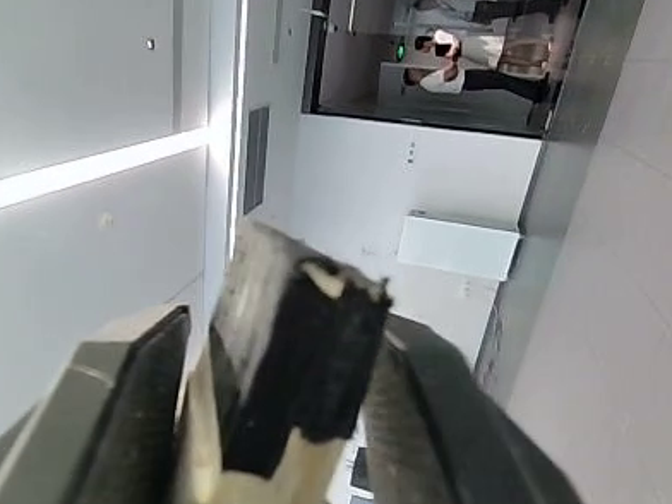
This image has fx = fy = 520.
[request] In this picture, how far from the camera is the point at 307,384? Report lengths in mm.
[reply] I'd say 68mm.
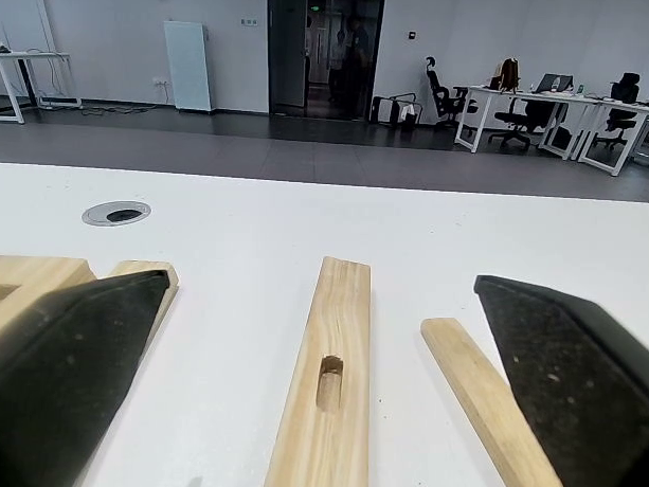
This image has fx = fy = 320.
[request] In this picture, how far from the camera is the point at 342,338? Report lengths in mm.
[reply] I'd say 169mm.
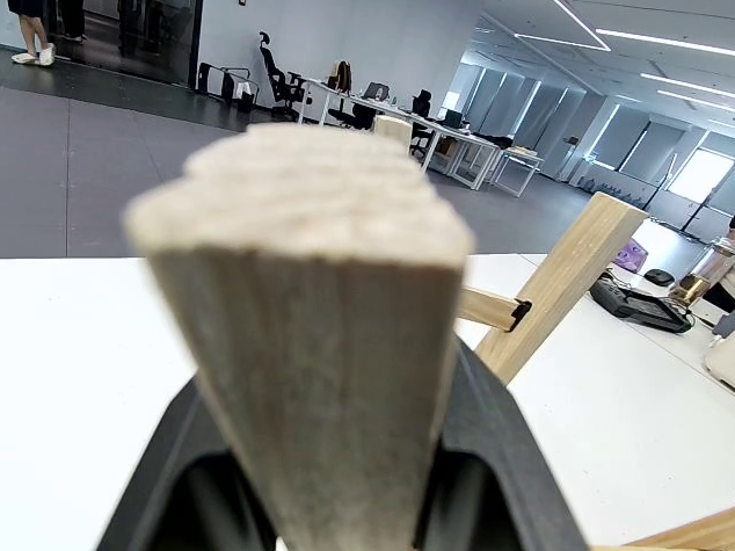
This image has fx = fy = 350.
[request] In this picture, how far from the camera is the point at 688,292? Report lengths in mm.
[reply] I'd say 903mm.
